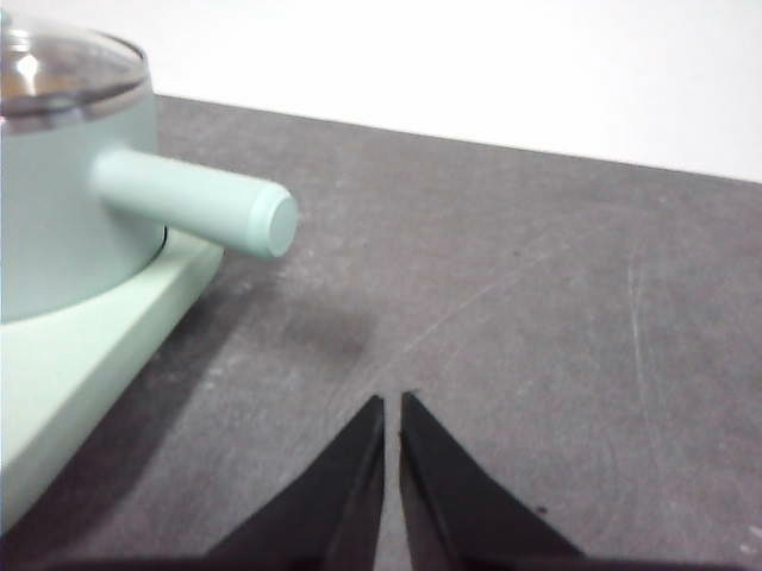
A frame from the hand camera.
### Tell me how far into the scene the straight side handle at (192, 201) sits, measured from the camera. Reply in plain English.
The estimated depth of the straight side handle at (192, 201) from the camera is 0.217 m.

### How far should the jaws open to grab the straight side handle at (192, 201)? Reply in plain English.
Width-wise, the straight side handle at (192, 201) comes in at 0.028 m.

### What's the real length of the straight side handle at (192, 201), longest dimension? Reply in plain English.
The real-world length of the straight side handle at (192, 201) comes to approximately 0.087 m.

